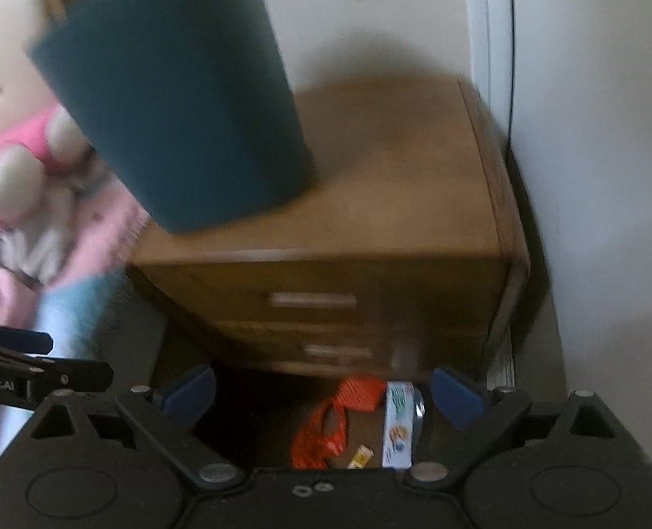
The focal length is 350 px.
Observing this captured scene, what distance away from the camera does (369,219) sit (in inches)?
13.68

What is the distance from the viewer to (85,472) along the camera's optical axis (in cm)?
4.5

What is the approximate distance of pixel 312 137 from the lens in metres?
0.461

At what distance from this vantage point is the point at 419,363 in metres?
0.534

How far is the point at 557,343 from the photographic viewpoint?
1.287 ft

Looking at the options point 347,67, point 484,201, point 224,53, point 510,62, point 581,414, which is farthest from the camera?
point 347,67

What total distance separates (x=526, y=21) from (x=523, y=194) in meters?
0.278

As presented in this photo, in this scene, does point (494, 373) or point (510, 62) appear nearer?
point (510, 62)

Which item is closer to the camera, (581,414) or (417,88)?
(581,414)

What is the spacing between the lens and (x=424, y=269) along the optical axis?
13.25 inches

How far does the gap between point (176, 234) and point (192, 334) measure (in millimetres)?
211

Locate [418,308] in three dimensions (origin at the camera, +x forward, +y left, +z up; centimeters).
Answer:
(40.4, -10.7, -5.0)

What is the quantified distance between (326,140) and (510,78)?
31.9 cm

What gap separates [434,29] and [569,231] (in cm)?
36.7

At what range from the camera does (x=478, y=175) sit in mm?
352

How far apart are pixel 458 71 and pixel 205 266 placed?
1.636 feet

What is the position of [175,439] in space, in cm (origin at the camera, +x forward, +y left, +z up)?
(6.3, 3.1, -3.6)

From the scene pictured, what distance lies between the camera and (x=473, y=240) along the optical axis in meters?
0.307

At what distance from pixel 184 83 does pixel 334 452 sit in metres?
0.635

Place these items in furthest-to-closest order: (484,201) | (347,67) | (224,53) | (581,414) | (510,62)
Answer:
(347,67) > (510,62) > (484,201) > (224,53) > (581,414)

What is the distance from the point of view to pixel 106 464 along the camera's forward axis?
49mm

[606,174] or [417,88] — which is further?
[417,88]

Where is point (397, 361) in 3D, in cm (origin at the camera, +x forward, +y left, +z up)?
(53.7, -11.1, -15.0)
